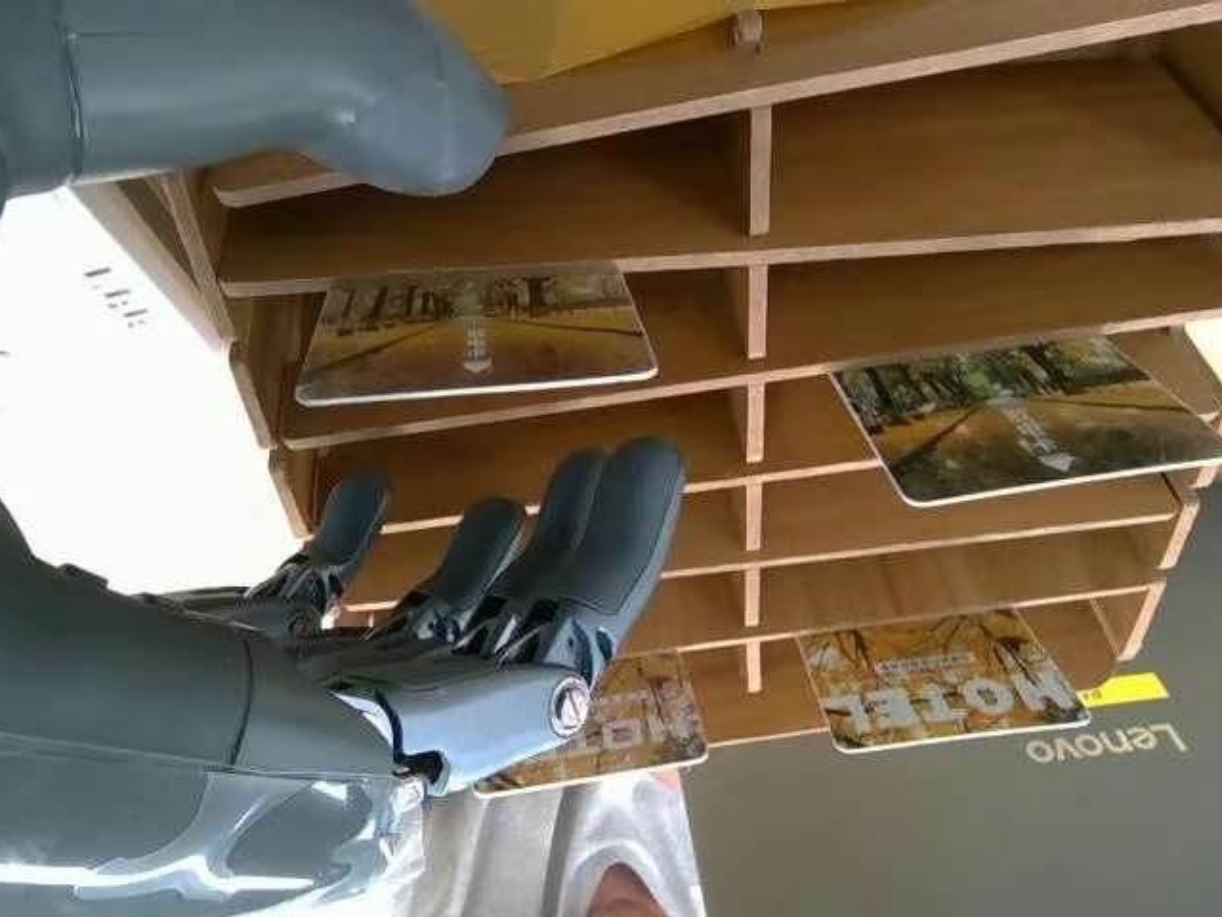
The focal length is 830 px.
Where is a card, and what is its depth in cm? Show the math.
Position in the image: (940, 679)
Edges: (816, 694), (1055, 666)
Size in pixels = √((1055 - 816)² + (694 - 666)²) = 241 px
Real size ≈ 5.3 cm
Depth = focal length × real size / size in pixels = 830 × 5.3 / 241 = 18.3 cm
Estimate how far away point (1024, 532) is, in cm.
18.7
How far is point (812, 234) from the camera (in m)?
0.149
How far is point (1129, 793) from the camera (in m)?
0.325
